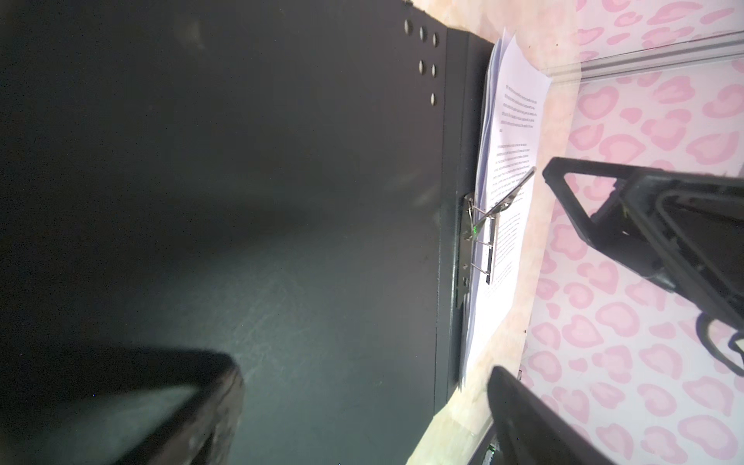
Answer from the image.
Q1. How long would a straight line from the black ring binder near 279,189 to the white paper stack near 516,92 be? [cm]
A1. about 29.0 centimetres

